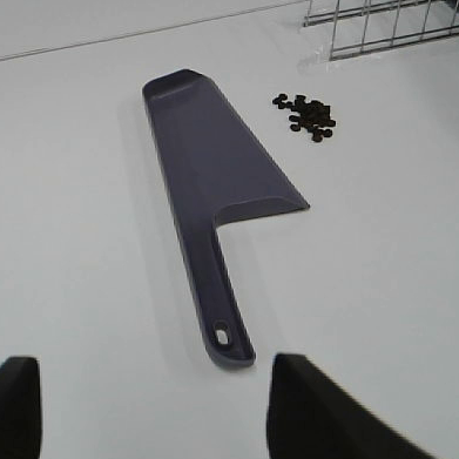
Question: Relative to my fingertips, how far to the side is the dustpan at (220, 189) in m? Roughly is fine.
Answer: 0.07 m to the right

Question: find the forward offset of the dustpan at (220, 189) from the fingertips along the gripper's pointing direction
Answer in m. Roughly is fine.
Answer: 0.40 m

